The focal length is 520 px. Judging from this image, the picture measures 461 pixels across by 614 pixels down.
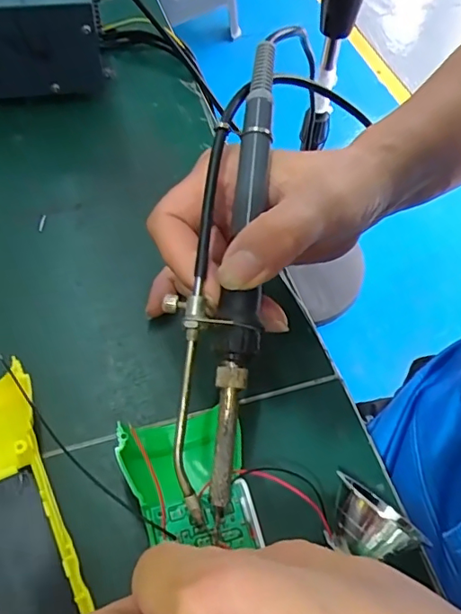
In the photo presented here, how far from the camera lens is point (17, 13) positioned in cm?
32.0

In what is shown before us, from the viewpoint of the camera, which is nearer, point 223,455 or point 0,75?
point 223,455

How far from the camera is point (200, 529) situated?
201 mm

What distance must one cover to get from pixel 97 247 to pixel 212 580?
0.732 feet

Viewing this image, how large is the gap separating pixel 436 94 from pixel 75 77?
23.9 centimetres

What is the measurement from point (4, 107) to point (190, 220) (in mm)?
226

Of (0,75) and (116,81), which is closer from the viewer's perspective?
(0,75)

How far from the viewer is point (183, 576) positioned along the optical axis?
131 millimetres

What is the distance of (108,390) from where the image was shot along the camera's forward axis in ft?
0.849

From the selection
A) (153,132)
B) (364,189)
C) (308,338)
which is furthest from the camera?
(153,132)

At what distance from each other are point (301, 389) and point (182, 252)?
99mm

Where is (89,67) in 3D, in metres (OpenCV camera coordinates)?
(-0.098, -0.166, 0.358)

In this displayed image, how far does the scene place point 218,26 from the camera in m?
1.702

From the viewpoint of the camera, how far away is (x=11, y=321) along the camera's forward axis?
0.278 metres

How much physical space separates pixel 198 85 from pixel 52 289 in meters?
0.209

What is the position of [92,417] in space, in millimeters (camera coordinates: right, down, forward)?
(-66, 53, 250)

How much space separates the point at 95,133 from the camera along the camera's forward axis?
368 millimetres

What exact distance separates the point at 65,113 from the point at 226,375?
0.263 m

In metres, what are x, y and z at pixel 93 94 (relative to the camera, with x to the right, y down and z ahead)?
(-0.099, -0.154, 0.376)

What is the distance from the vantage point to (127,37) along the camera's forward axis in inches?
16.45

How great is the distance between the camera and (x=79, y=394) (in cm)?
25.6

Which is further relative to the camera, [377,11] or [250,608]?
[377,11]

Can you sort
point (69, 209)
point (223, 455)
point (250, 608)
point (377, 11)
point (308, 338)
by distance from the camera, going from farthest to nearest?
1. point (377, 11)
2. point (69, 209)
3. point (308, 338)
4. point (223, 455)
5. point (250, 608)
